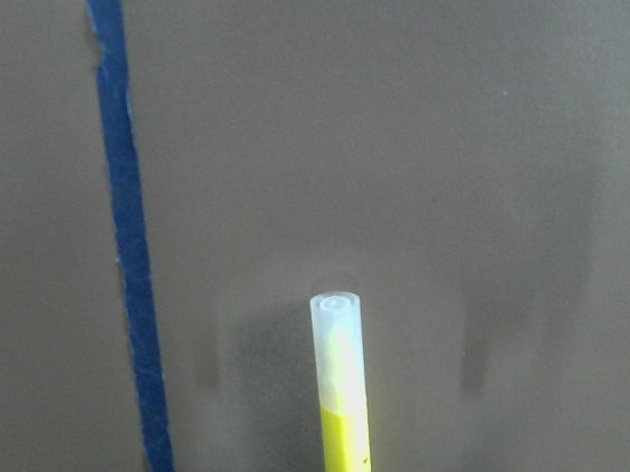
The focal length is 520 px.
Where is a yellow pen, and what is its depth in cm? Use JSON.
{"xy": [335, 310], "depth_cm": 16.5}
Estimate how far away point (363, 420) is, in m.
0.17
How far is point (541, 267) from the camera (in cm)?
16.7
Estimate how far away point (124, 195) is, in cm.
16.3
